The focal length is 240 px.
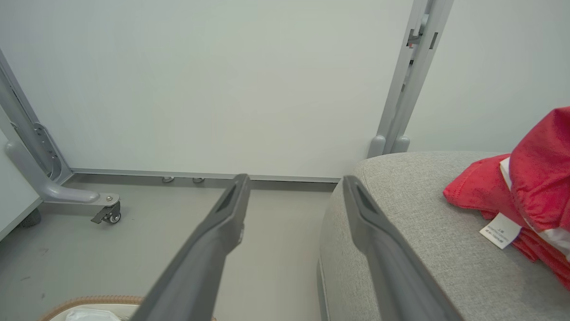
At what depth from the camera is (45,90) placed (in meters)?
0.579

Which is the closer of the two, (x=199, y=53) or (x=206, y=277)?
(x=206, y=277)

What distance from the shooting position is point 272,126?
2.082 feet

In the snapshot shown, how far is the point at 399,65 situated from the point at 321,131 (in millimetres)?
243

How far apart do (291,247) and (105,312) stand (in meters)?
0.395

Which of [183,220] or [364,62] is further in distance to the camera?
[183,220]

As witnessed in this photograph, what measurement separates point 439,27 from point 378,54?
0.135m

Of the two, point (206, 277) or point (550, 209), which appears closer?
point (206, 277)

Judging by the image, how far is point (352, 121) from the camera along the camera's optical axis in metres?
0.623

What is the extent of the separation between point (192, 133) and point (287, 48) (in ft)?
1.112

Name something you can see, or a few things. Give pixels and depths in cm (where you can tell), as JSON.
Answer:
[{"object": "clothing", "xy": [541, 191], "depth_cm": 18.5}, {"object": "seat", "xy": [412, 240]}]

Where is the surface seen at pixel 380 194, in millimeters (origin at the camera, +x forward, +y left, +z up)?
(314, -130, -46)

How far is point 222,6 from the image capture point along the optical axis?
479mm

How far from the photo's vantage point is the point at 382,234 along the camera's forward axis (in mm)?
75

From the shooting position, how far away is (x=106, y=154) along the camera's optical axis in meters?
0.690

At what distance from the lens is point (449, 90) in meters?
0.568

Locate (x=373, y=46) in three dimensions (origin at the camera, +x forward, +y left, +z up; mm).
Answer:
(518, -199, 256)

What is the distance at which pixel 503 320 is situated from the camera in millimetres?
172
